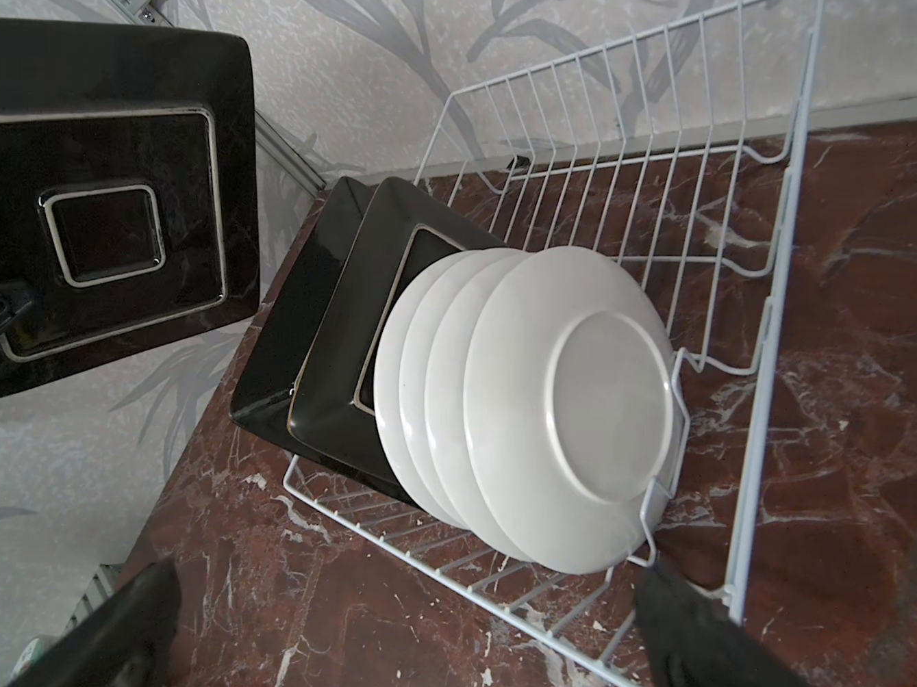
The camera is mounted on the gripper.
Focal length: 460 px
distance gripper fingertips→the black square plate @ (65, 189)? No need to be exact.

28 cm.

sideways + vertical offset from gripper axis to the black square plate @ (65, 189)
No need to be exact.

Left by 19 cm; up by 3 cm.

